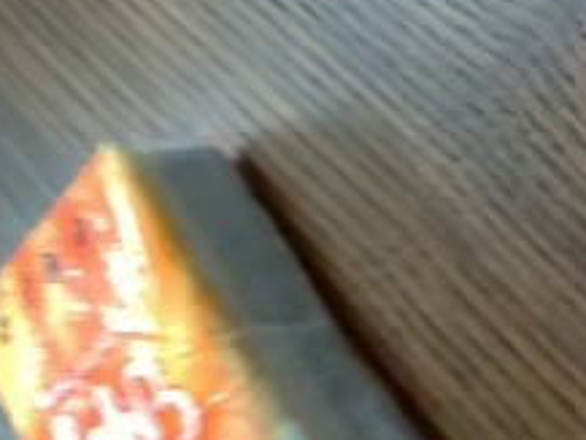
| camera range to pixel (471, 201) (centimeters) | 12.0 |
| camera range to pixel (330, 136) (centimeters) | 13.0 |
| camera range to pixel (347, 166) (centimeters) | 13.0 |
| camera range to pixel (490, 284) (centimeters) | 12.0 |
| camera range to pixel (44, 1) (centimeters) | 16.0 |
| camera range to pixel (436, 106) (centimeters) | 12.1 |
